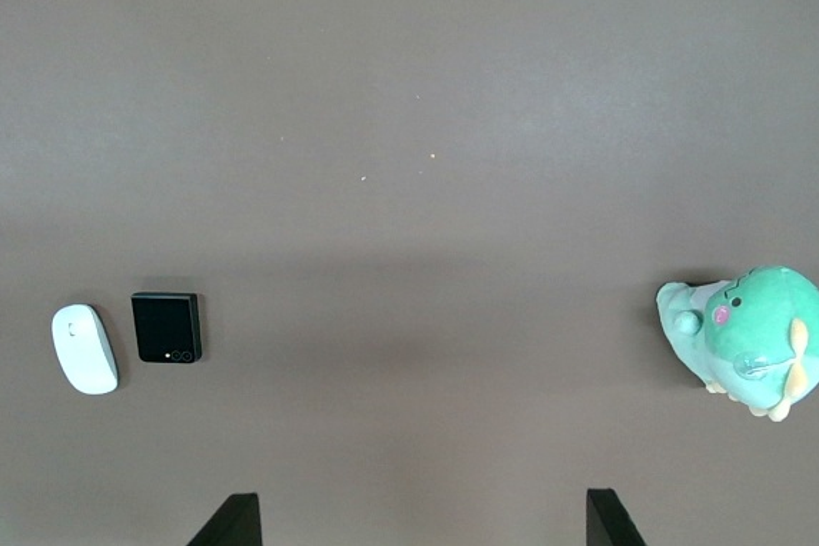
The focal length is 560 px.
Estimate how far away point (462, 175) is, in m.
0.602
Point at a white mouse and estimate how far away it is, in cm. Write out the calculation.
Location: (80, 340)
Edges: (69, 307), (98, 393)
Apparent size = sqrt((98 - 69)**2 + (393 - 307)**2) = 91 px
True size ~ 11.0 cm
Distance from the camera = focal length * true size / apparent size = 560 * 11.0 / 91 = 67.7 cm
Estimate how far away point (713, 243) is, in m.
0.603
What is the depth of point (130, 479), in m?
0.713
